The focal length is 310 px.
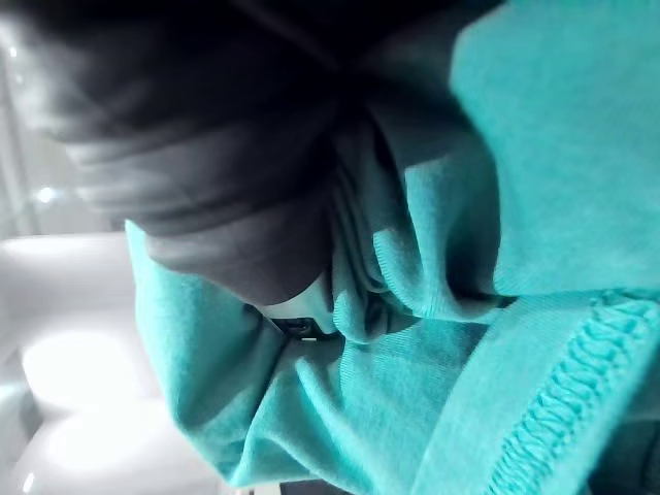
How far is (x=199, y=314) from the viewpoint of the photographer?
0.083 metres

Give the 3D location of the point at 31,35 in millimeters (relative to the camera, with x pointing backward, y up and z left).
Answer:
(-37, 28, 36)

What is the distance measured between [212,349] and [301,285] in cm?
4.0

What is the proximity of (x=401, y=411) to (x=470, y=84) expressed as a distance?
75 mm

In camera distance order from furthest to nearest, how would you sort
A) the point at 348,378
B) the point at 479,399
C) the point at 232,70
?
1. the point at 348,378
2. the point at 479,399
3. the point at 232,70

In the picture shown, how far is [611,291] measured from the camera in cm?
5.1

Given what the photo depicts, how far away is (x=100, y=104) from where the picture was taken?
43 millimetres

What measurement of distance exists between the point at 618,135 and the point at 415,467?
84 millimetres

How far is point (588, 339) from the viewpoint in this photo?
0.051 meters

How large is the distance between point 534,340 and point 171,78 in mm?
73

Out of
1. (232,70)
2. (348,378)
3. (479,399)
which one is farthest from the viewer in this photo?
(348,378)

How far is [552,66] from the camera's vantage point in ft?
0.137

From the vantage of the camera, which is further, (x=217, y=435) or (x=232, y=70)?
(x=217, y=435)

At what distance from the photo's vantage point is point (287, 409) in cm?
9.4

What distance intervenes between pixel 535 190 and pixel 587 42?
0.066 feet

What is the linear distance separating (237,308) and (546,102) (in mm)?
80

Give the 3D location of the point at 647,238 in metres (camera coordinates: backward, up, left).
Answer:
(-0.045, 0.003, -0.047)

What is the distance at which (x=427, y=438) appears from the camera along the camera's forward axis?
8.1 centimetres

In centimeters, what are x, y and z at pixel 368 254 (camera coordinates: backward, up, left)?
(-6.7, 0.1, -1.0)

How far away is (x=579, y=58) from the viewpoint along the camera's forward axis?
40 millimetres

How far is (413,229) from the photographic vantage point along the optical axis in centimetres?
6.1

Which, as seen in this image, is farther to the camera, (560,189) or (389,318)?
(389,318)

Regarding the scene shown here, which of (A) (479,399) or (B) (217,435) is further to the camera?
(B) (217,435)
